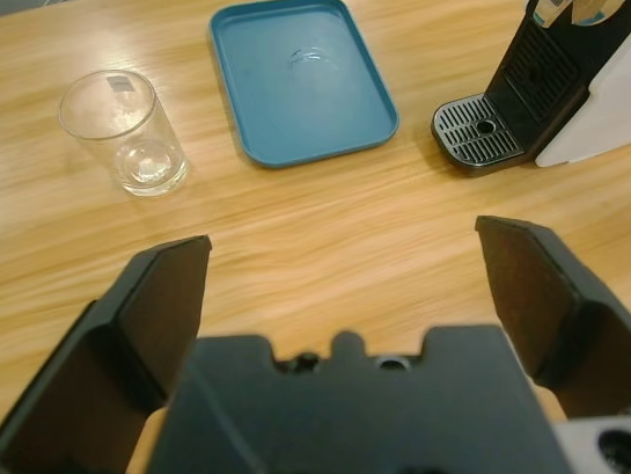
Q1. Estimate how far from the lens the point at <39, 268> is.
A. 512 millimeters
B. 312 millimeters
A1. B. 312 millimeters

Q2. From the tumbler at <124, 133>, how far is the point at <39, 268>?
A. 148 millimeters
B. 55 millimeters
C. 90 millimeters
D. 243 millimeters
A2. A. 148 millimeters

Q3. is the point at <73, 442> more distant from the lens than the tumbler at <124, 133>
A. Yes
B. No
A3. B. No

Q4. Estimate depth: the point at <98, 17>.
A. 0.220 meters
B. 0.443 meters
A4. B. 0.443 meters

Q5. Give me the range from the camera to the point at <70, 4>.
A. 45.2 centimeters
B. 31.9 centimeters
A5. A. 45.2 centimeters

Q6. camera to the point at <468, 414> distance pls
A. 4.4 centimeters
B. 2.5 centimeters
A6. A. 4.4 centimeters

